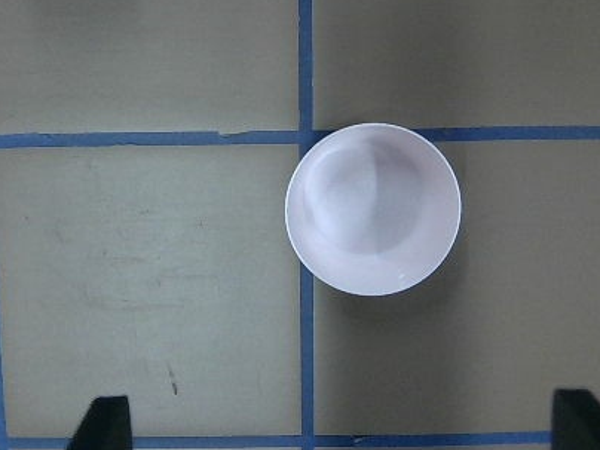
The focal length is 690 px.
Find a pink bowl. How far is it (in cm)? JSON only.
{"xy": [373, 208], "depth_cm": 50.7}
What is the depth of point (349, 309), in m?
0.520
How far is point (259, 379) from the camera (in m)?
0.528
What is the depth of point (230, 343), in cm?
52.5
